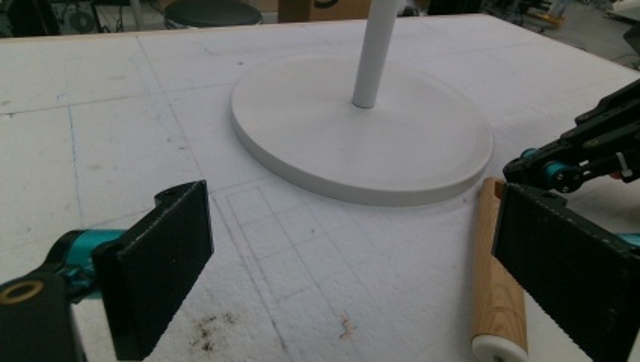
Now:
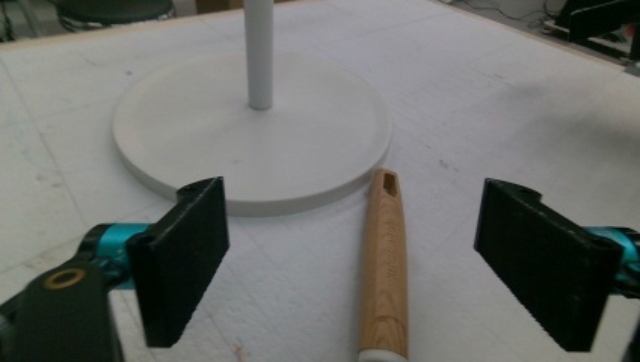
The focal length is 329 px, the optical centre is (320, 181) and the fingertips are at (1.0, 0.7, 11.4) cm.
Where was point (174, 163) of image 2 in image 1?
[286, 143]
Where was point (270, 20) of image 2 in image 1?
[391, 30]
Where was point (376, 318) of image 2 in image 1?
[492, 307]
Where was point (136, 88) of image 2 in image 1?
[249, 76]
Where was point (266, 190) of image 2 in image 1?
[372, 180]
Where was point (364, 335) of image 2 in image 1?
[480, 323]
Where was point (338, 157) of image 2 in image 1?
[440, 161]
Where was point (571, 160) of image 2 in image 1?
out of view
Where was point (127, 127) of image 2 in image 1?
[243, 107]
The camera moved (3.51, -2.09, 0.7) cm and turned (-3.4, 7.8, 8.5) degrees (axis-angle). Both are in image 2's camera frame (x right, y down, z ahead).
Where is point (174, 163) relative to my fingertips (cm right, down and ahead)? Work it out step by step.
Same point in image 1: (286, 143)
Lens distortion: small
Corrected for the turn = (286, 143) rotated by (3.4, -7.8, -8.5) degrees = (232, 131)
Parallax in x = 232 - 174 = 58 px
Pixels from centre = 232 - 320 = -88 px
Depth = (focal length · move right - pixels from centre · move ahead) / parallax = (329 · 3.51 - (-88) · 0.7) / 58 = (1154.79 - (-61.6)) / 58 = 1216.39 / 58 = 21.0 cm
Right of the camera = (x - centre x) · depth / focal length = (174 - 320) · 21.0 / 329 = -9.3 cm
Down from the camera = (y - centre y) · depth / focal length = (163 - 181) · 21.0 / 329 = -1.1 cm
From the fingertips = (right, down, depth) - fingertips = (-9.3, -1.1, 21.0) - (1.0, 0.7, 11.4) = (-10.3, -1.8, 9.6) cm
Would the fingertips close on that exact spot? no
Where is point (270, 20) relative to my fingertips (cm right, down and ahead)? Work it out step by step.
Same point in image 1: (391, 30)
Lens distortion: small
Corrected for the turn = (391, 30) rotated by (3.4, -7.8, -8.5) degrees = (322, 3)
Parallax in x = 322 - 270 = 52 px
Pixels from centre = 322 - 320 = 2 px
Depth = (focal length · move right - pixels from centre · move ahead) / parallax = (329 · 3.51 - 2 · 0.7) / 52 = (1154.79 - 1.4) / 52 = 1153.39 / 52 = 22.2 cm
Right of the camera = (x - centre x) · depth / focal length = (270 - 320) · 22.2 / 329 = -3.4 cm
Down from the camera = (y - centre y) · depth / focal length = (20 - 181) · 22.2 / 329 = -10.9 cm
From the fingertips = (right, down, depth) - fingertips = (-3.4, -10.9, 22.2) - (1.0, 0.7, 11.4) = (-4.4, -11.6, 10.8) cm
Would the fingertips close on that exact spot? no
